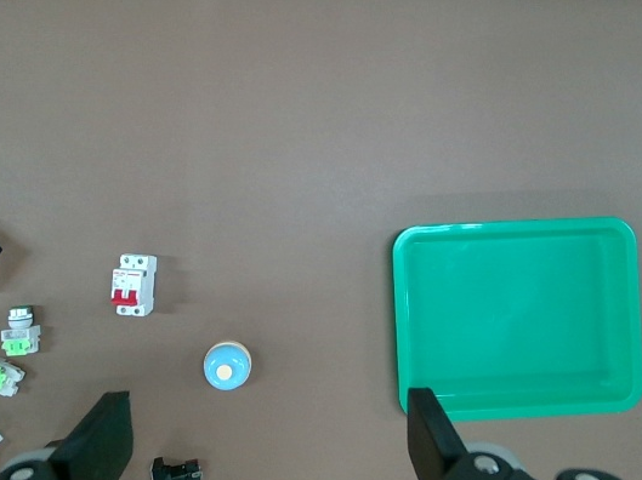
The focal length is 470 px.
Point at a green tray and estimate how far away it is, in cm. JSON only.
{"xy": [517, 313], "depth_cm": 65.5}
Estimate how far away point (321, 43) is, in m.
0.66
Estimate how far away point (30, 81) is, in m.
0.65
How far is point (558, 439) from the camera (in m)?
0.65
